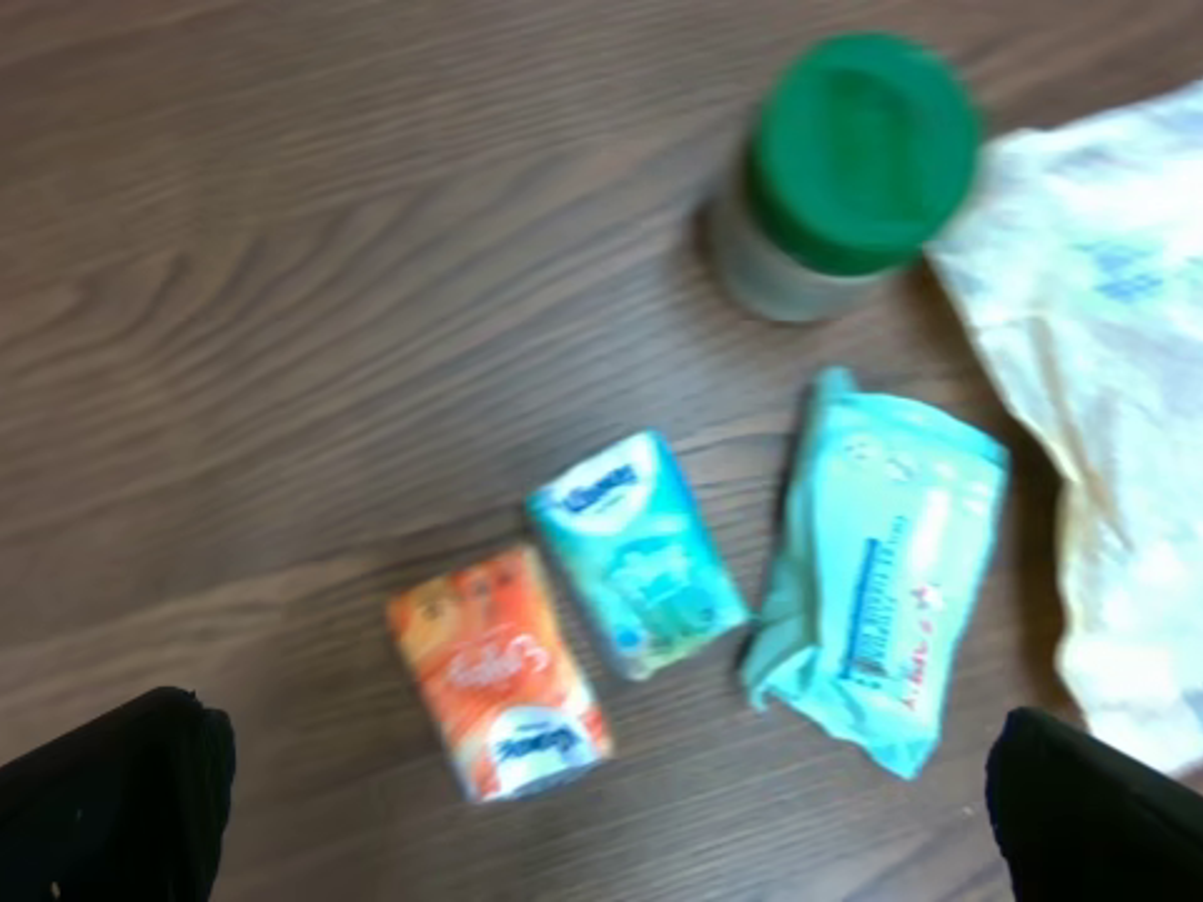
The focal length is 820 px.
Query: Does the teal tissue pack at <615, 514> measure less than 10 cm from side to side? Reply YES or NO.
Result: YES
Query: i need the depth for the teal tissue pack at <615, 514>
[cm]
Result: 26.8
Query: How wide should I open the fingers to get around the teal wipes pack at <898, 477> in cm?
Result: 7.0
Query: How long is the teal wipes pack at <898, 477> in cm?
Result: 12.0
